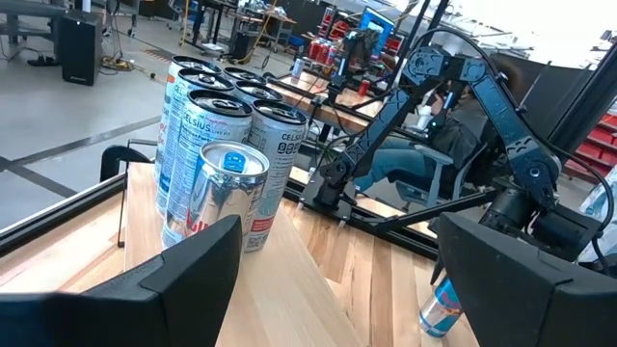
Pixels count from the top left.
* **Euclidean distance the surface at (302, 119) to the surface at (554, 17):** 5477 mm
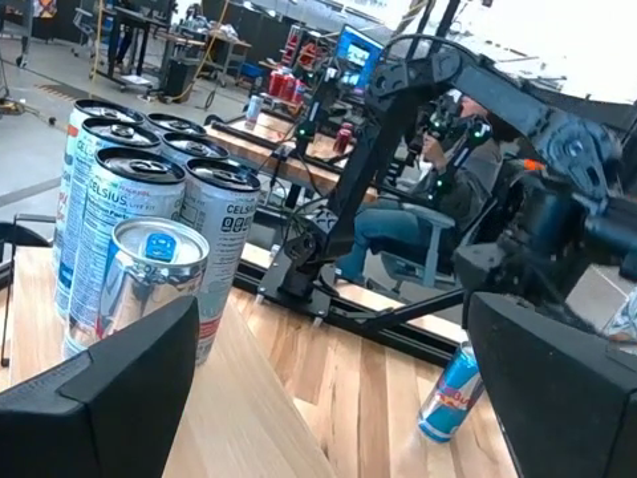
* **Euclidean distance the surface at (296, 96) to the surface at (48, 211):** 1623 mm
